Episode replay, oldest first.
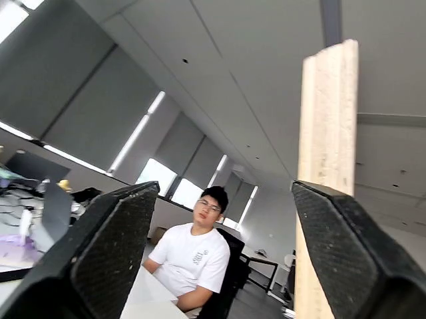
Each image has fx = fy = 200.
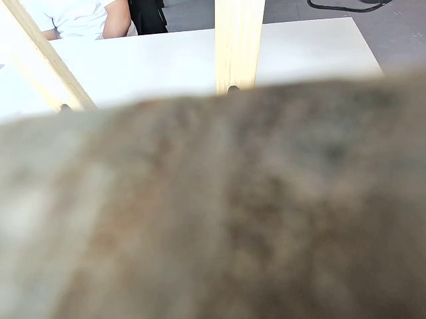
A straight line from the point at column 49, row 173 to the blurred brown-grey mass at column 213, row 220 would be 5.7 cm long.
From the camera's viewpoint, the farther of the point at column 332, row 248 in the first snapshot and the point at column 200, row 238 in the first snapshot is the point at column 200, row 238 in the first snapshot.
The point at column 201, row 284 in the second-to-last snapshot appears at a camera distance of 109.1 cm.
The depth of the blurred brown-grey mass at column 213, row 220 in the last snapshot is 5.4 cm.
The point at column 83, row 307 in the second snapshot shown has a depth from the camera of 4.7 cm.
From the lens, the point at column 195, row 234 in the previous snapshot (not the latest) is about 119.9 cm away.
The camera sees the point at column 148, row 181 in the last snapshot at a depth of 6.1 cm.
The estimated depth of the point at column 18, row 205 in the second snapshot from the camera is 6.2 cm.
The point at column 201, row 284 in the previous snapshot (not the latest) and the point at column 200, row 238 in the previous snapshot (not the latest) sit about 23.5 cm from each other.
